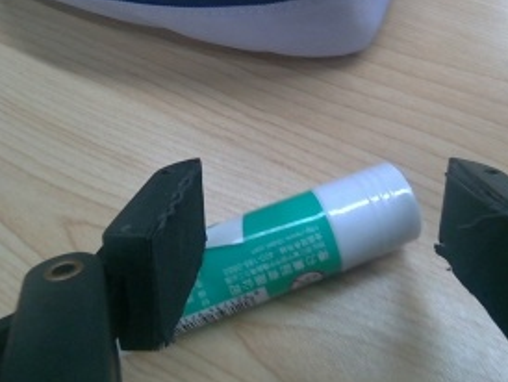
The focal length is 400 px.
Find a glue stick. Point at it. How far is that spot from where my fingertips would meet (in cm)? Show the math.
Where the fingertips would meet: at (320, 186), depth ≈ 11.2 cm
Glue stick: at (299, 241), depth ≈ 11.1 cm
Ahead = object depth - fingertip depth = 11.1 - 11.2 = -0.1 cm
Right of the fingertips ≈ -0.6 cm
Down from the fingertips ≈ 1.5 cm
Straight-line distance = √(ahead² + right² + down²) = √((-0.1)² + (-0.6)² + 1.5²) = 1.6 cm
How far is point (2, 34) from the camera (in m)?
0.203
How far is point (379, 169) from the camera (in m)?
0.122
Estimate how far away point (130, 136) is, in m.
0.161
